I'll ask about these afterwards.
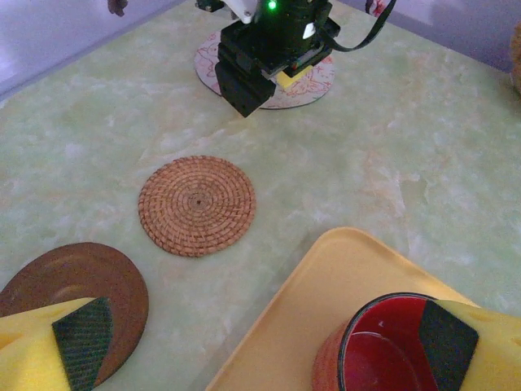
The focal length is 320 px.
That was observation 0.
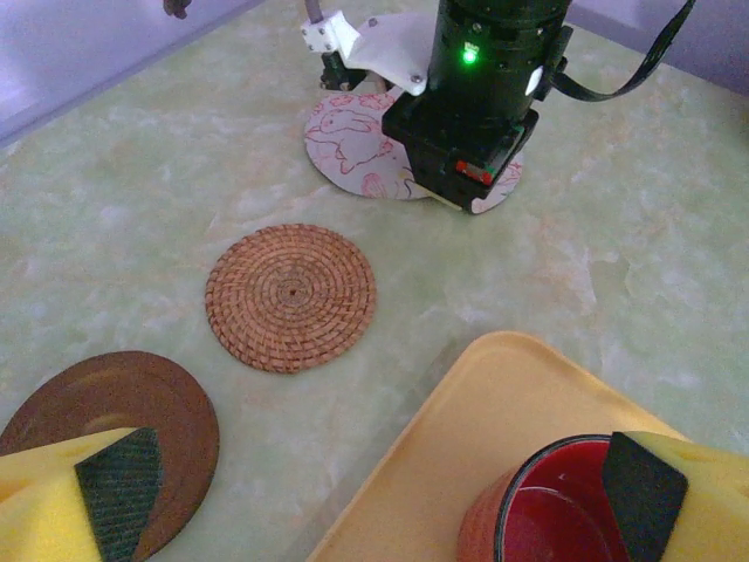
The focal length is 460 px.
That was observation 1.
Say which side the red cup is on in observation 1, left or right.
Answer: right
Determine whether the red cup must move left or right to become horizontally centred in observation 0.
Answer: left
